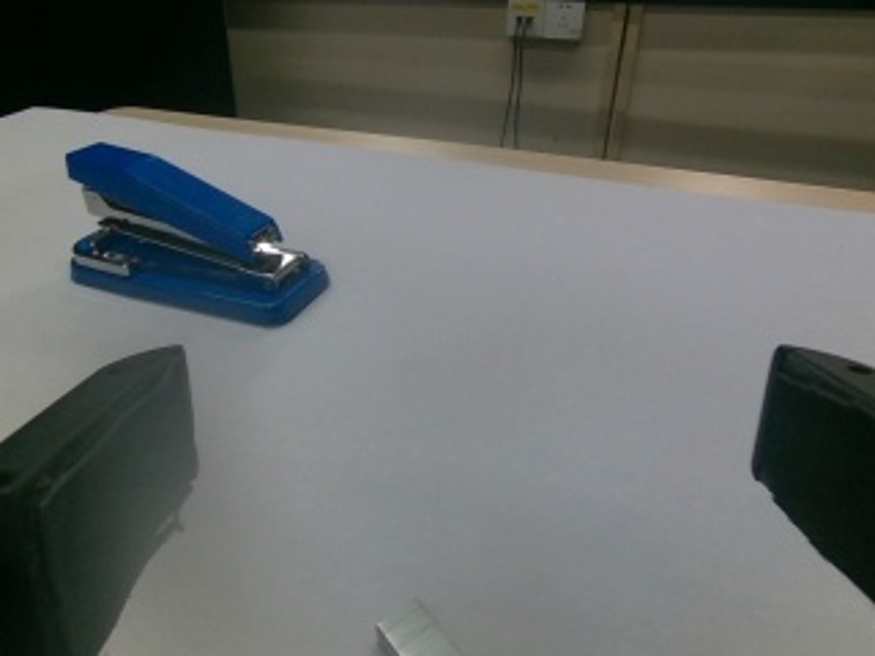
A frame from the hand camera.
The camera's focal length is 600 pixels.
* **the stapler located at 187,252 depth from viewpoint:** 0.283m
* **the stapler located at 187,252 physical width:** 0.058m
